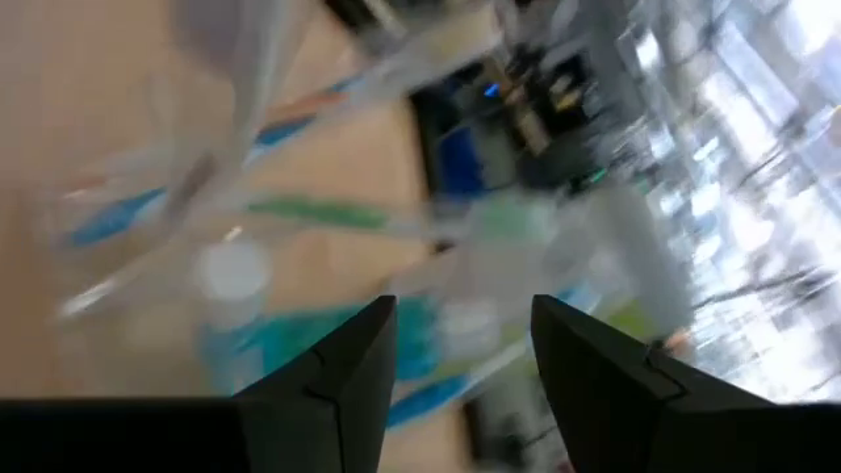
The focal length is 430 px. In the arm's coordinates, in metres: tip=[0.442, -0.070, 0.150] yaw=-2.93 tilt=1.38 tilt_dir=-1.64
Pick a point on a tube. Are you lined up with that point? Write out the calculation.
Tube: at (237, 284)
Where the gripper would land, going straight down: (140, 447)
Gap right in the image ≈ 0.004 m
Gap up in the image ≈ 0.085 m
Image right, in the arm's axes = (cos(yaw), sin(yaw)) = (cos(-2.93), sin(-2.93)) = (-0.978, -0.210)
Image up, in the arm's axes = (-sin(yaw), cos(yaw)) = (0.210, -0.978)
Move = gap right × image right + gap up × image up = 0.004 × (-0.978, -0.210) + 0.085 × (0.210, -0.978) = (0.014, -0.084) m
Target = tip + move = (0.442, -0.070) + (0.014, -0.084) = (0.456, -0.154) m
Distance to move = √(0.014² + (-0.084)²) = 0.085 m
Lined up (within 0.02 m)? 0.085 ≥ 0.02, so no
